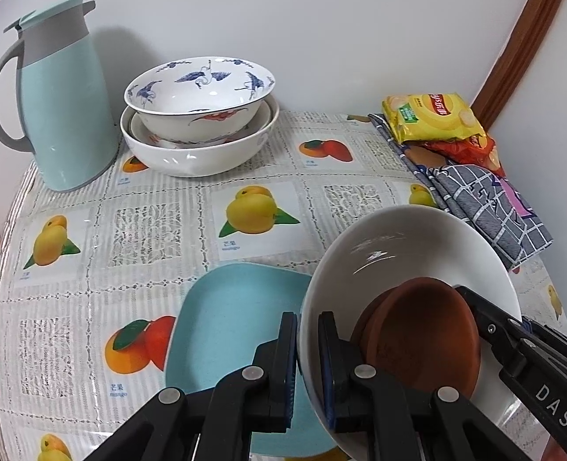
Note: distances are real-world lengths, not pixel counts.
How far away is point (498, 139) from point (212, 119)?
2.324ft

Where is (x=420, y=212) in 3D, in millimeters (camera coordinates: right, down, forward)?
(67, -10, 122)

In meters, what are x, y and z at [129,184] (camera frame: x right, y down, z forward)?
(-0.189, -0.059, 0.290)

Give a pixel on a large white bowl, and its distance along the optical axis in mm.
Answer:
(399,244), 132 mm

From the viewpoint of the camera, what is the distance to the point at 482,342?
0.11 meters

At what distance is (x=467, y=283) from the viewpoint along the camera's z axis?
0.13 m

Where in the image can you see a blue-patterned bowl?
(199, 90)

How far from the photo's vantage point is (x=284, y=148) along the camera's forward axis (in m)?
0.37

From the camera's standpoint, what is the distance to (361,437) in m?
0.07

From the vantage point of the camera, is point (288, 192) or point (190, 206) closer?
point (190, 206)

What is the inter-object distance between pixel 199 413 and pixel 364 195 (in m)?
0.32

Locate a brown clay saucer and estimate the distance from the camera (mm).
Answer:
[421, 332], 114 mm

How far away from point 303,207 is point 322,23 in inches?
12.20

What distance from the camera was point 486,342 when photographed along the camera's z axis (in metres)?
0.11

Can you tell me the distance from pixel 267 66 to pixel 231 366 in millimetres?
417

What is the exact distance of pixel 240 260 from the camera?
252mm

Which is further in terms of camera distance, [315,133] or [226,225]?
[315,133]

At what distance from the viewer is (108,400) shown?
156mm

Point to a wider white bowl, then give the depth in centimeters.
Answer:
(205,152), 24.7 centimeters

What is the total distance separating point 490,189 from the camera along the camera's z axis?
0.36m

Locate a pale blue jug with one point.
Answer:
(60, 99)

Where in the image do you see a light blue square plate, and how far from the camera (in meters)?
[232, 315], 0.210 meters

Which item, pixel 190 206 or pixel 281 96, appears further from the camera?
pixel 281 96
